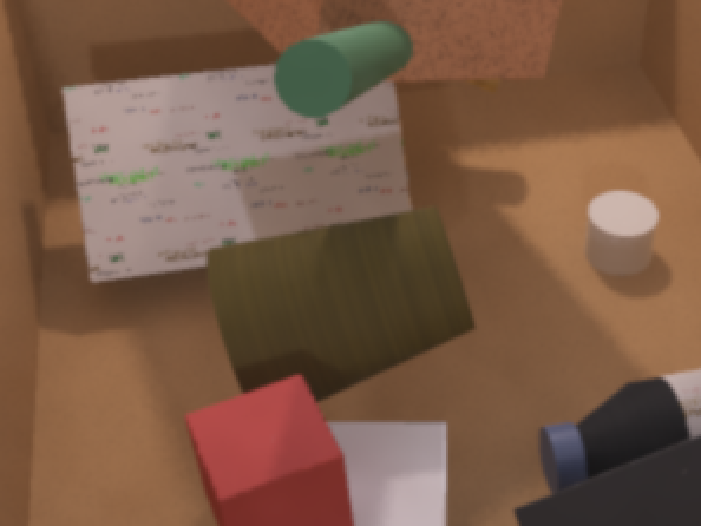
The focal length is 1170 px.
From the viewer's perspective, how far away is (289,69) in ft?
1.219

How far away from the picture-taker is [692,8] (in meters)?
0.685

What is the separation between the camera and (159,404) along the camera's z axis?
1.928ft

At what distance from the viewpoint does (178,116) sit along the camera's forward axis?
62.1 centimetres

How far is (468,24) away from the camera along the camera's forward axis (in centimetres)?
55.2

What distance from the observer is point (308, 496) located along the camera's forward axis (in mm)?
418
